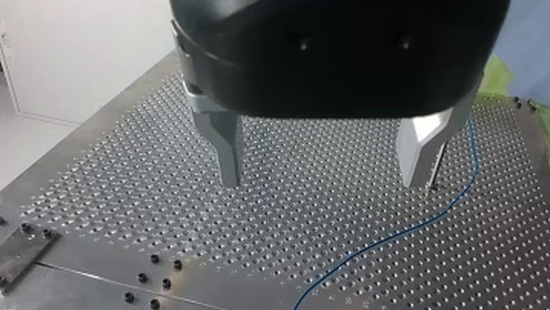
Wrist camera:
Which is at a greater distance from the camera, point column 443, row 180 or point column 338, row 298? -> Point column 443, row 180
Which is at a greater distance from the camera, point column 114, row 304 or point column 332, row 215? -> Point column 332, row 215
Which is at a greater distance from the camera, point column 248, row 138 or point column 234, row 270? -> Point column 248, row 138
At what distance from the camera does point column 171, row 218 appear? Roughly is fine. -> 638 millimetres
